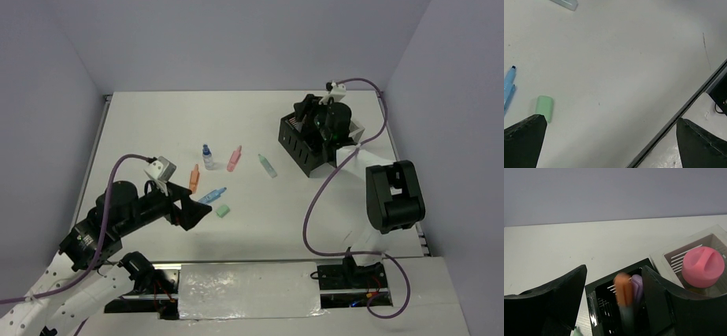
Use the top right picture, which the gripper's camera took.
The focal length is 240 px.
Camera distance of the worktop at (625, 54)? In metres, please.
0.484 metres

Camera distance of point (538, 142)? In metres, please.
0.142 metres

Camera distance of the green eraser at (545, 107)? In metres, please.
0.375 metres

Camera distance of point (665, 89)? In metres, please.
0.489 metres

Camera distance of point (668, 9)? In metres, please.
0.577 metres

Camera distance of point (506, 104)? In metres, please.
0.362 metres

